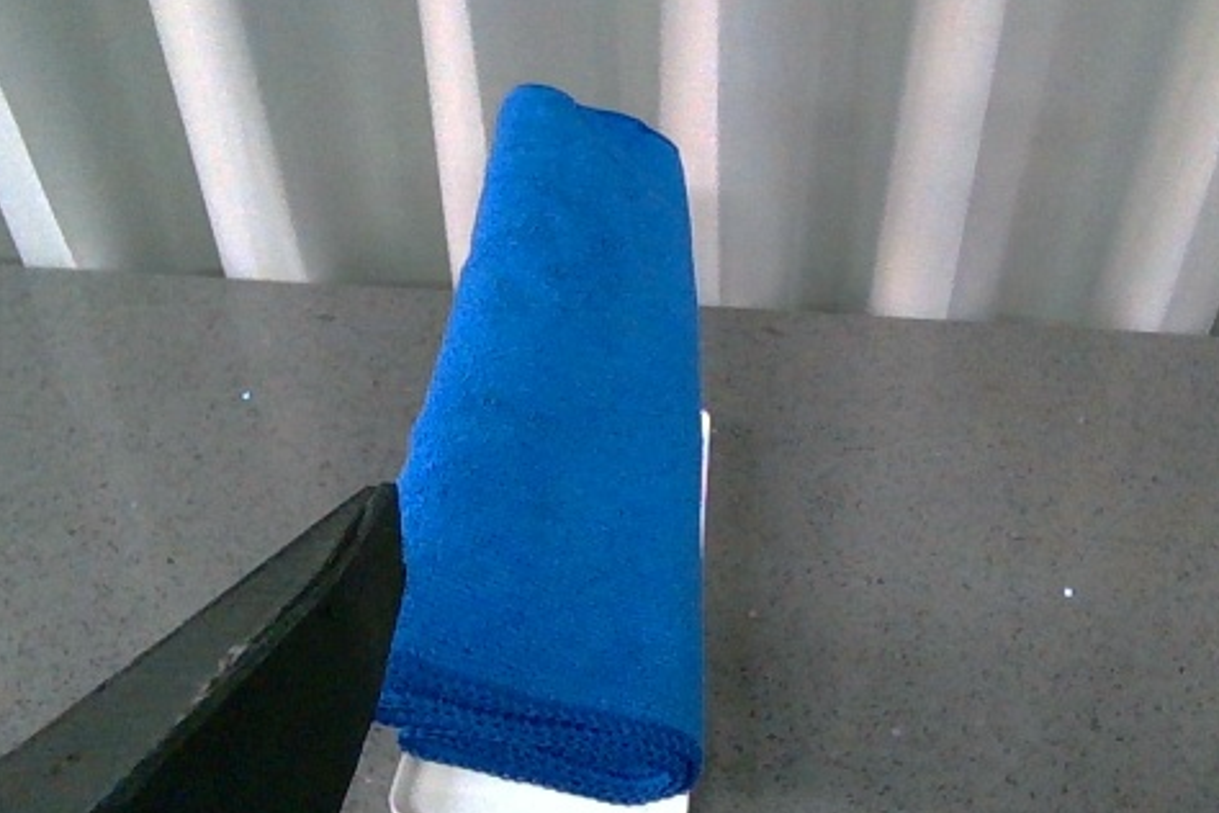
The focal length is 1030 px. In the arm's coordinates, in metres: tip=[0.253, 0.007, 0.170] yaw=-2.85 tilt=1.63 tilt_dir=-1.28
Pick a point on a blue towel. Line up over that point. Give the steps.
Blue towel: pixel (546, 657)
Where the gripper would land: below the image
Gap right in the image ≈ -0.051 m
Gap up in the image ≈ 0.130 m
Image right, in the arm's axes = (cos(yaw), sin(yaw)) = (cos(-2.85), sin(-2.85)) = (-0.958, -0.287)
Image up, in the arm's axes = (-sin(yaw), cos(yaw)) = (0.287, -0.958)
Move = gap right × image right + gap up × image up = -0.051 × (-0.958, -0.287) + 0.130 × (0.287, -0.958) = (0.086, -0.110) m
New position = tip + move = (0.253, 0.007) + (0.086, -0.110) = (0.339, -0.103) m
Distance to move = √(0.086² + (-0.110)²) = 0.140 m
Lined up before the move (within 0.02 m)? 0.140 ≥ 0.02, so no
